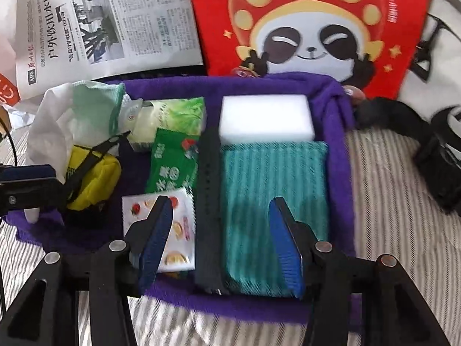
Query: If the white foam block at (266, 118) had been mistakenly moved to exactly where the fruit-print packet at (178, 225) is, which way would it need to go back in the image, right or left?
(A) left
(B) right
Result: B
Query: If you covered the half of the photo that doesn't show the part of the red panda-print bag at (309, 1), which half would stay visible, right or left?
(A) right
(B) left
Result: A
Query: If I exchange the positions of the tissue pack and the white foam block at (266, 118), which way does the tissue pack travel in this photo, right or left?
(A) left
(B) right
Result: B
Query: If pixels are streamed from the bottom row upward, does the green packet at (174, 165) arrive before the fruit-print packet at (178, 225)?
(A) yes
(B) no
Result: B
